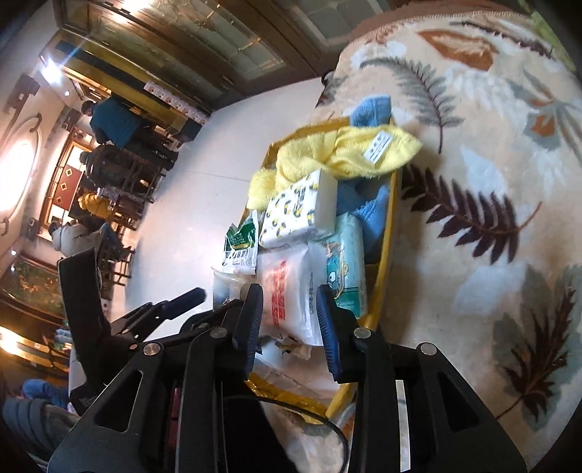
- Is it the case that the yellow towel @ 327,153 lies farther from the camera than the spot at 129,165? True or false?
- False.
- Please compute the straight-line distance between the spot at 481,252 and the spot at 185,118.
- 2790 millimeters.
